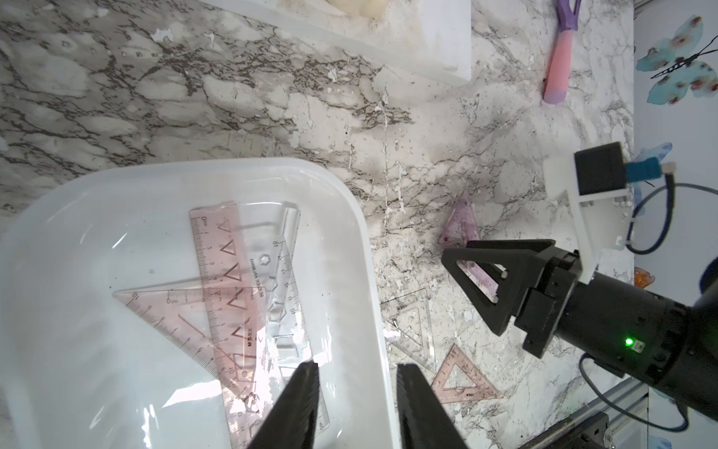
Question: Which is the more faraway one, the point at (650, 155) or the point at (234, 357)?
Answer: The point at (650, 155).

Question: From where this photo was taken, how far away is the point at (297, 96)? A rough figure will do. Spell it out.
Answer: Twenty-two centimetres.

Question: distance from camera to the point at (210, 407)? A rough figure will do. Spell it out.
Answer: Eighteen centimetres.

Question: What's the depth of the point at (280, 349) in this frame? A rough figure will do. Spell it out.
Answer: Twenty centimetres.

